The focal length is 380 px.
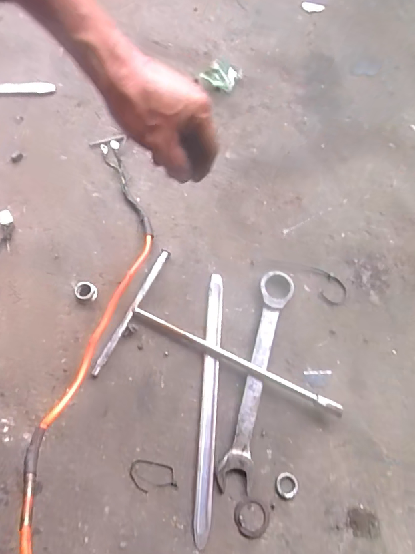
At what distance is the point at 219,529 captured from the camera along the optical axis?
0.392 m

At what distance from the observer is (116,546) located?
0.367 metres

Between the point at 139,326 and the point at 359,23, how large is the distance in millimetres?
673

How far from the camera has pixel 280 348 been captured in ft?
1.519

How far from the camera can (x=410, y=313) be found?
0.497 metres

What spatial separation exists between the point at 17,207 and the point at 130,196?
15.0cm

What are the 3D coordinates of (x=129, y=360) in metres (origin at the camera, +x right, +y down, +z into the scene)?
(-0.091, 0.096, 0.444)

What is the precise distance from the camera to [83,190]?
52.9cm

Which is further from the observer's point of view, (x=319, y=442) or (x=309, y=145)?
(x=309, y=145)

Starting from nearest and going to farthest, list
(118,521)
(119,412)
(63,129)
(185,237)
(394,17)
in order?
(118,521)
(119,412)
(185,237)
(63,129)
(394,17)

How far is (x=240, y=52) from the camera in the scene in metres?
0.651

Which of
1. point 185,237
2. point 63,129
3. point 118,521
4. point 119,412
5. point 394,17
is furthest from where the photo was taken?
point 394,17

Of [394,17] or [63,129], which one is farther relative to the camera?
[394,17]

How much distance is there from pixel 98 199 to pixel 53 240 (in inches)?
3.21

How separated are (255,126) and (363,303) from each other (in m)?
0.311

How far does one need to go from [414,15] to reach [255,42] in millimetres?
312

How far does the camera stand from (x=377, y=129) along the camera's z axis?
23.83 inches

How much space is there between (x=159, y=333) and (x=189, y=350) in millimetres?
41

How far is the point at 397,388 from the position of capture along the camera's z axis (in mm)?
459

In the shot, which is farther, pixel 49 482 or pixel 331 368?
pixel 331 368

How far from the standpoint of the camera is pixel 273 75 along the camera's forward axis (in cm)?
63.1

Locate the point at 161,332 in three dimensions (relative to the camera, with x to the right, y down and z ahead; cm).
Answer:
(-5.4, 6.6, 45.6)

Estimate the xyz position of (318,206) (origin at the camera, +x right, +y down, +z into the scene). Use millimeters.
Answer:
(158, -100, 544)
